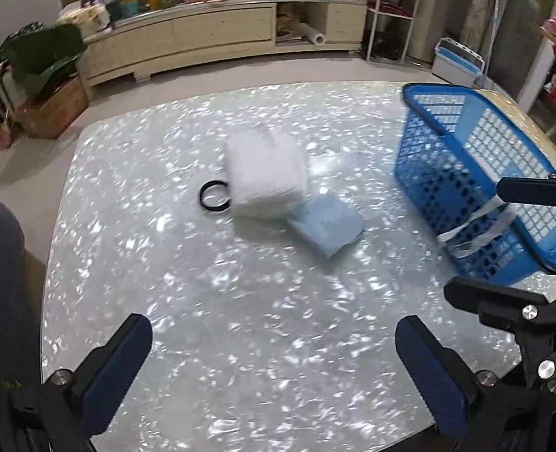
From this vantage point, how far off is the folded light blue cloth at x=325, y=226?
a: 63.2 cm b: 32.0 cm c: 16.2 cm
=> b: 32.0 cm
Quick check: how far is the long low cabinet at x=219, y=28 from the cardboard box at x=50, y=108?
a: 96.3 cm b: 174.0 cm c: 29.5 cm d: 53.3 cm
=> a: 96.3 cm
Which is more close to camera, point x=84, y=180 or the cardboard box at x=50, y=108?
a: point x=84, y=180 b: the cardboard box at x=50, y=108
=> a: point x=84, y=180
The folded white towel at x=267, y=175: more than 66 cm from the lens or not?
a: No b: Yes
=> a: No
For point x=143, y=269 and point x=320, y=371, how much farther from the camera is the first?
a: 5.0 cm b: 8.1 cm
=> a: 5.0 cm
